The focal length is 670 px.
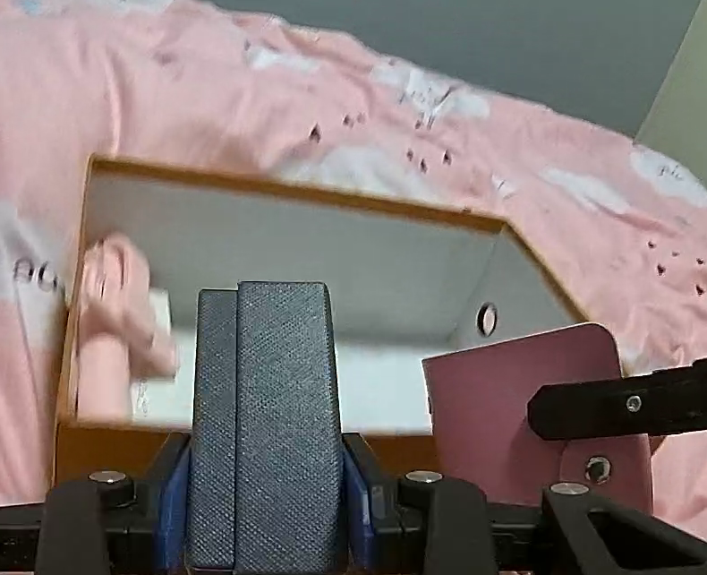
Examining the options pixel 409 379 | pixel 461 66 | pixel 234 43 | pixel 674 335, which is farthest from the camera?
pixel 461 66

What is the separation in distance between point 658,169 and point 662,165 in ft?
0.133

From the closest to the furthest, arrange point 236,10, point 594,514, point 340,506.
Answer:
point 594,514, point 340,506, point 236,10

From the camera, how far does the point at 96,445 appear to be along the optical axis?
218 mm

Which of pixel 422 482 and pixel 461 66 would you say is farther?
pixel 461 66

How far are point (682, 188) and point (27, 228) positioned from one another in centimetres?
113.4

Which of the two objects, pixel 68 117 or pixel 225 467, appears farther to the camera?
pixel 68 117

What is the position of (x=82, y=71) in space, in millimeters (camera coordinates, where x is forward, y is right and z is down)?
(509, -224, -184)

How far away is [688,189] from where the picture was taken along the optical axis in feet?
3.789

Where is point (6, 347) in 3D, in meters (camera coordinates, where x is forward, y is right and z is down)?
(0.344, -0.197, 0.034)

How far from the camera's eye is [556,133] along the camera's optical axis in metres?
1.130

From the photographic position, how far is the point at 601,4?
7.446 ft

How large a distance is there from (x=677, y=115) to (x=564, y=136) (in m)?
1.683

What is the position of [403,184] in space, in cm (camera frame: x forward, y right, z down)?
(61.8, 4.7, -9.6)

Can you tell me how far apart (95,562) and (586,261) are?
0.743 m

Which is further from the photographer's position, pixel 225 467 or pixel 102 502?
pixel 225 467

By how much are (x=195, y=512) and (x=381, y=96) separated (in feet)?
2.549

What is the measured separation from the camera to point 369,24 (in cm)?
211.5

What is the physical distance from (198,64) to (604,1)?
220.2cm

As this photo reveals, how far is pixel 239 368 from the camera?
0.457 ft

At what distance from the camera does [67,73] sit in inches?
19.26

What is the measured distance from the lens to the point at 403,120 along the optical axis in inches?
30.90

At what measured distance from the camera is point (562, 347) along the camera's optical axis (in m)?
0.218
